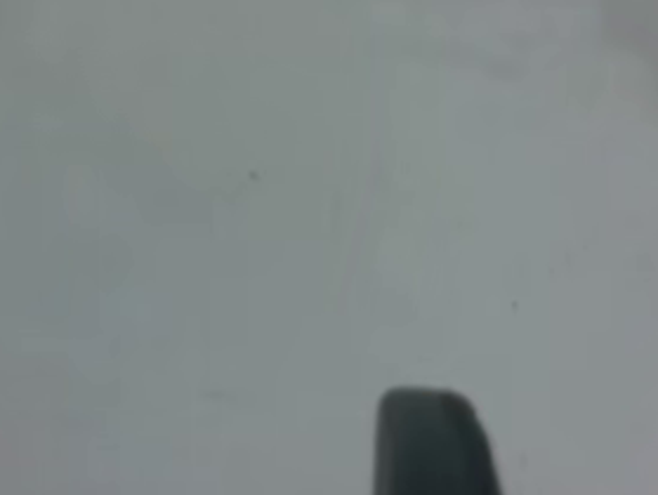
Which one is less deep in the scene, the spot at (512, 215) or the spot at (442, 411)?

the spot at (442, 411)

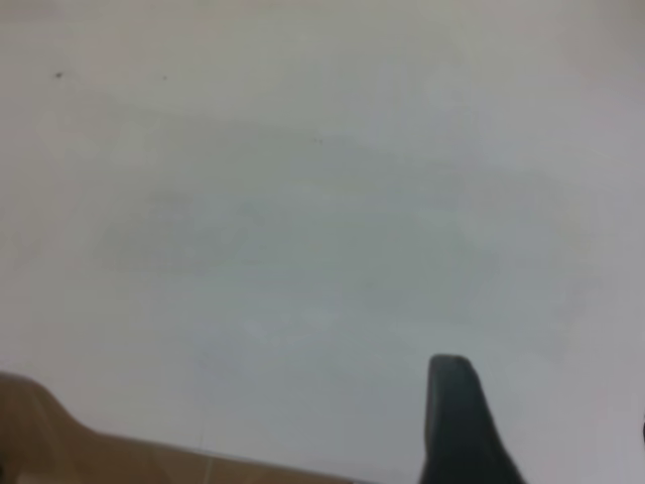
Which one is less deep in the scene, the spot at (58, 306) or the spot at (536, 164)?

the spot at (58, 306)

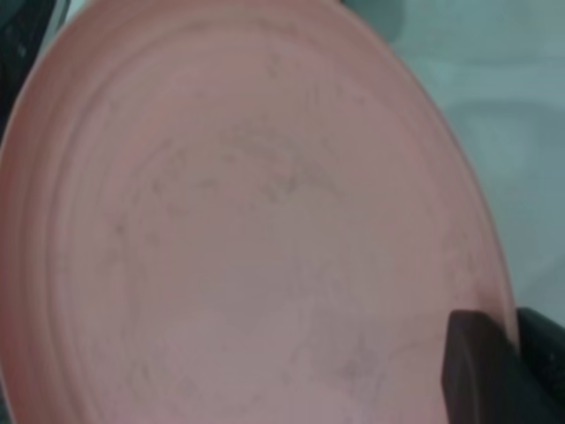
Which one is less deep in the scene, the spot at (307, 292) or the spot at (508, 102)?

the spot at (307, 292)

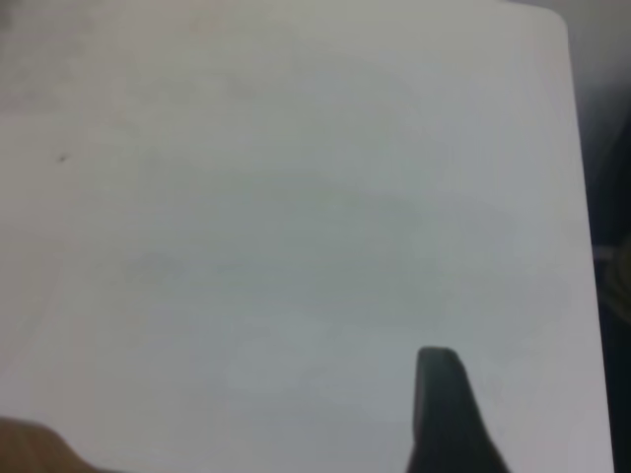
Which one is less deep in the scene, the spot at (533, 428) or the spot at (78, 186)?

the spot at (533, 428)

